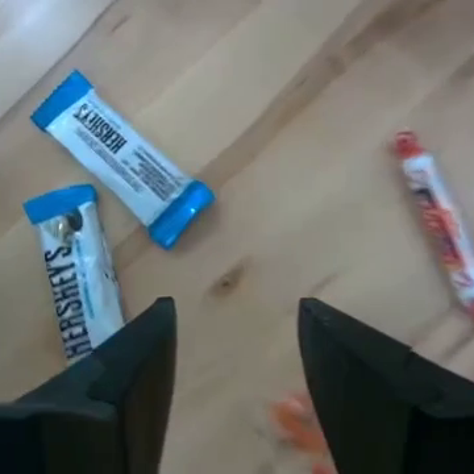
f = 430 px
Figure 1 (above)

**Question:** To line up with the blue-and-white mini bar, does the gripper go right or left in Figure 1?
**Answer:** Left.

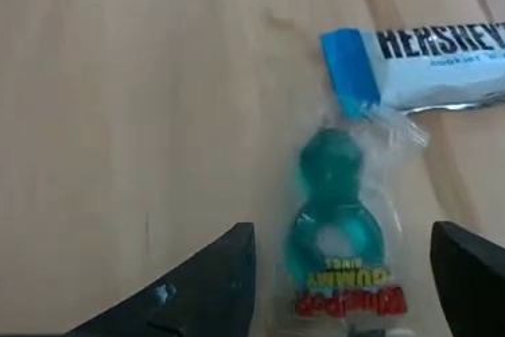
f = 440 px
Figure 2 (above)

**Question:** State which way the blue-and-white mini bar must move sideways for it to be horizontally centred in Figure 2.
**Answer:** Left.

